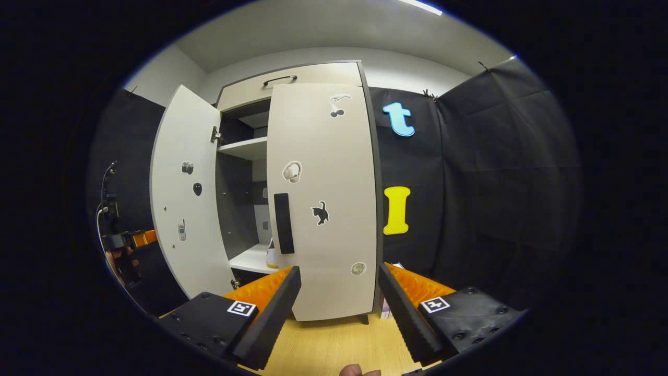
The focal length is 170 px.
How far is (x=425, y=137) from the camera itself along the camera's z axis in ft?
3.141

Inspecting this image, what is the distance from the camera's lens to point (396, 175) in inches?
37.34

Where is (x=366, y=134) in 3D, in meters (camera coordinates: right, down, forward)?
(0.082, -0.168, 0.406)

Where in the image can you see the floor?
[324,344]

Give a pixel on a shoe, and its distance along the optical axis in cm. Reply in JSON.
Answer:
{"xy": [271, 255], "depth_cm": 47.2}

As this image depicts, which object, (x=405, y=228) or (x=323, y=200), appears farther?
(x=405, y=228)

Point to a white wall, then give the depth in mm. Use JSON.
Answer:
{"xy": [396, 73], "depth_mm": 993}

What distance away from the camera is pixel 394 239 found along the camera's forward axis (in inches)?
37.42

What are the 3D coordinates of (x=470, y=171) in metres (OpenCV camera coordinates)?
(0.794, -0.137, 0.738)

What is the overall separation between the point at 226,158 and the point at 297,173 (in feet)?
1.138

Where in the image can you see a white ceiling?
(313, 32)

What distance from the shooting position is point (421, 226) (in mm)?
959

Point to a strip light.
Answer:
(422,6)

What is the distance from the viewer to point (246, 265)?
453mm

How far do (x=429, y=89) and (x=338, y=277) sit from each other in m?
1.582

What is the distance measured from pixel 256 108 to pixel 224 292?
71.2cm

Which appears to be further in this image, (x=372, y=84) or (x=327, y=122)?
(x=372, y=84)

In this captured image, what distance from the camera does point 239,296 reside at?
0.075 meters

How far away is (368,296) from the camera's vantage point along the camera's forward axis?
1.349 feet

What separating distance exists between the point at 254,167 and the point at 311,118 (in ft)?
1.556

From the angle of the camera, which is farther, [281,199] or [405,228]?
[405,228]

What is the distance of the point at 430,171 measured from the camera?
3.145 feet
